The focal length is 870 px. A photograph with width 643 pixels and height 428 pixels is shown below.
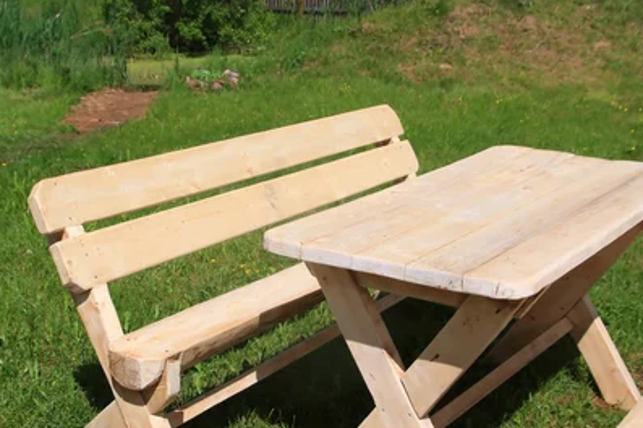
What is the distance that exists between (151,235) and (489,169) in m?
1.40

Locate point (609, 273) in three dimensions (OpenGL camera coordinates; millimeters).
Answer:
(1558, -321, -4844)

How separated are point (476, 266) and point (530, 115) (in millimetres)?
6865

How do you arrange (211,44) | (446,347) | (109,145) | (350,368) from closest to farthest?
(446,347), (350,368), (109,145), (211,44)

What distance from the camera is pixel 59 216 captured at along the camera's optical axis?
2529 millimetres

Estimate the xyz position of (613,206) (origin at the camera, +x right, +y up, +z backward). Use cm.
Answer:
(92, 2, -282)

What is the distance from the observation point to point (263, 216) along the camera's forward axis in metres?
3.28

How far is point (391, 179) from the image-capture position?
4.01 metres

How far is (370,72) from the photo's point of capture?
1090 centimetres

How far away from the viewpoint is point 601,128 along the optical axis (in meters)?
8.40

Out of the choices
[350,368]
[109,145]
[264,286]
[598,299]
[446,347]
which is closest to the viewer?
[446,347]

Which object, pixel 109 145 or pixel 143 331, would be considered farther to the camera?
pixel 109 145

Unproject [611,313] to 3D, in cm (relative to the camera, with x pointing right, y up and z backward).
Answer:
(141, -49, -435)

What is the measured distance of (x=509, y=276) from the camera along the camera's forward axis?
6.90 feet

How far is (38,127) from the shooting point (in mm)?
8150

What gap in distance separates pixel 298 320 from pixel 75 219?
68.9 inches

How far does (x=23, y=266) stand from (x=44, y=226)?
2.19 m

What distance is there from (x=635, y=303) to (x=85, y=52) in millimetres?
8466

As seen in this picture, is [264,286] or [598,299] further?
[598,299]

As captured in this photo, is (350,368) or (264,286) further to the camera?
(350,368)

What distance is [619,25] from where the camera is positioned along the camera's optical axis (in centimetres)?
1213

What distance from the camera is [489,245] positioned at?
2401 millimetres

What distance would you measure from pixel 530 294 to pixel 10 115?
747 cm
